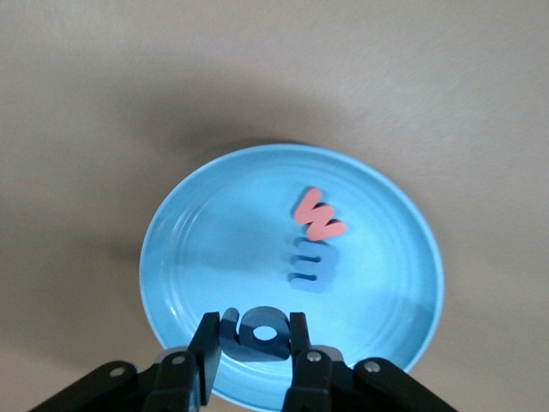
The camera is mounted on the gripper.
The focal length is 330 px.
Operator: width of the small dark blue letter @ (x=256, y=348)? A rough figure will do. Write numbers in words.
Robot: Thirty millimetres.
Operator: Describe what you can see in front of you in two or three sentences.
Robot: A round plate sits on a plain, smooth surface, with a few flat letter-shaped pieces on and above it. My two black gripper fingers reach in from the bottom of the view, with a dark, rounded letter-like piece between their tips. A soft shadow falls across the surface behind the plate.
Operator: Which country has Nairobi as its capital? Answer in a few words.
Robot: Kenya
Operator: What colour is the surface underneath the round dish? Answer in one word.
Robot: Beige
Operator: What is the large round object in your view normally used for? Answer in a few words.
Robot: Serving or holding food
